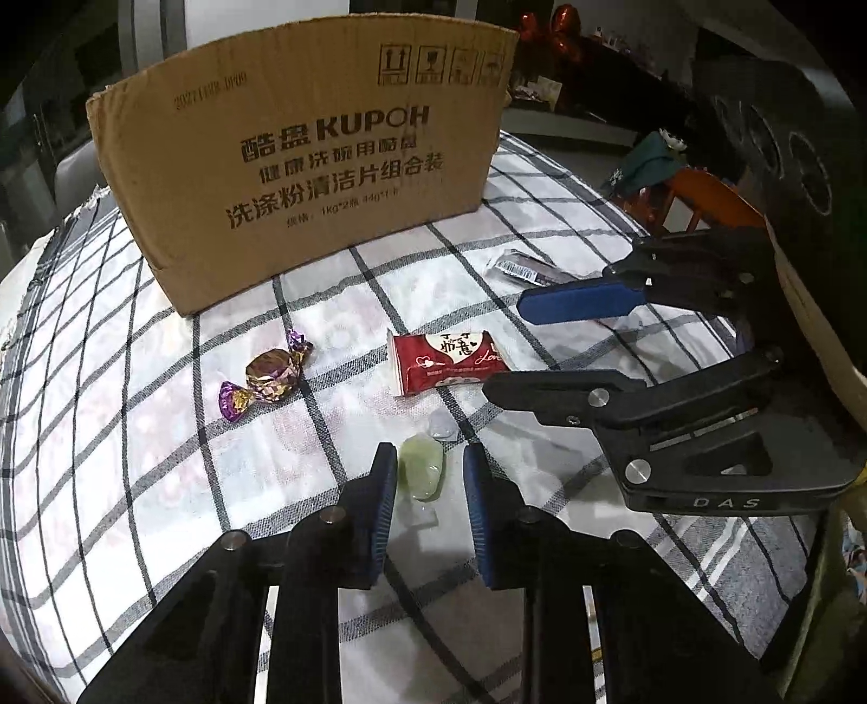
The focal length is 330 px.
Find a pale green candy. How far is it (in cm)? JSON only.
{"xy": [420, 458], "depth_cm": 13.6}
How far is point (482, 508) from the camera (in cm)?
8.2
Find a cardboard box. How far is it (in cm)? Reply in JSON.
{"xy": [254, 155], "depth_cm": 11.7}
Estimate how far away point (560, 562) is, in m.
0.06
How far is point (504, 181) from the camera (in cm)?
28.0
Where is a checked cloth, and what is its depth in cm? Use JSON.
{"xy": [157, 492], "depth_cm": 11.4}
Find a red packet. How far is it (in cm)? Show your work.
Pixel: (426, 363)
Endpoints: (391, 364), (494, 345)
Apparent size = √((494 - 391)² + (364 - 345)²) = 105 px
Physical size ≈ 4.8 cm
Distance from the camera = focal length · physical size / apparent size = 330 · 4.8 / 105 = 15.1 cm
